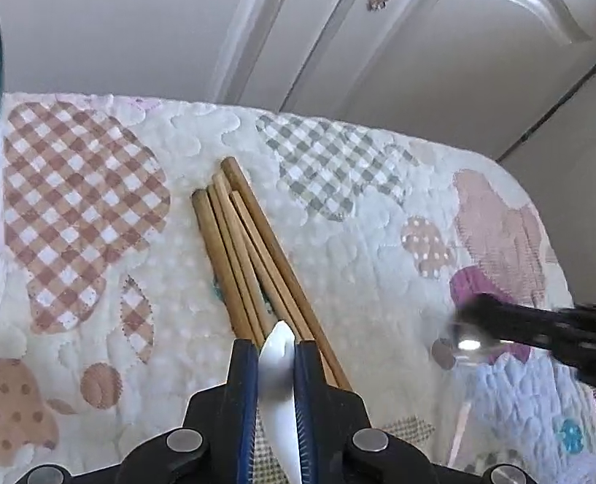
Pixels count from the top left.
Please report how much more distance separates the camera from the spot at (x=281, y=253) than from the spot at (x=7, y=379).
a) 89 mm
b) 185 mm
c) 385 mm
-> a
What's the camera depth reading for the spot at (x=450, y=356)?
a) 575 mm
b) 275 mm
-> b
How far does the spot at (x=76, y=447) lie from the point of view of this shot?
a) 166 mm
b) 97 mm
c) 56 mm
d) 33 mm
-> a
